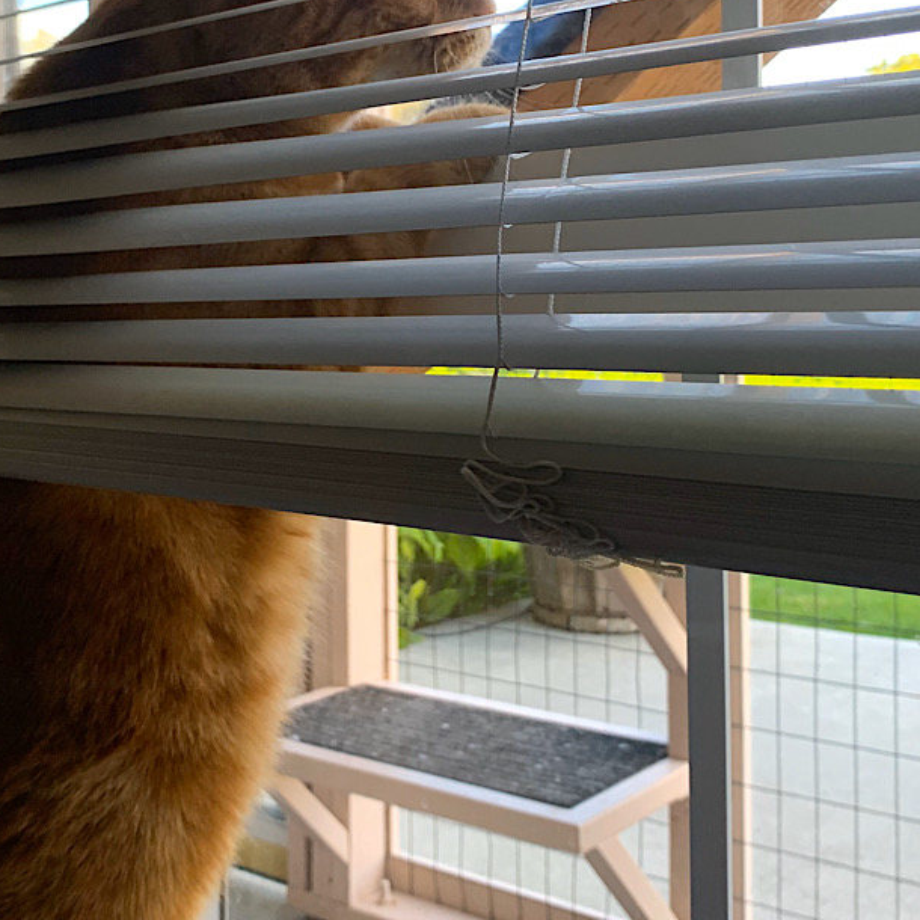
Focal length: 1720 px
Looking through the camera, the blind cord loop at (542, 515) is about 62.4 centimeters away.
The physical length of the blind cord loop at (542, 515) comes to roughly 9.0 centimeters.
